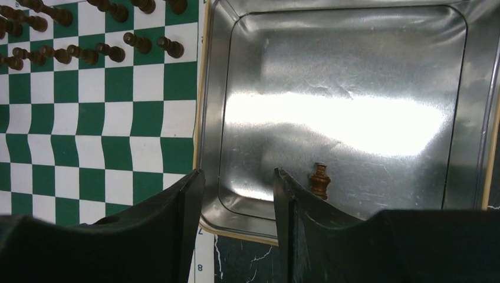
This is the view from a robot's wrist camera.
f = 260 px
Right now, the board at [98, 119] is 20.9cm from the gripper tips.
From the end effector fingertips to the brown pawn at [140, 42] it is 17.8cm.
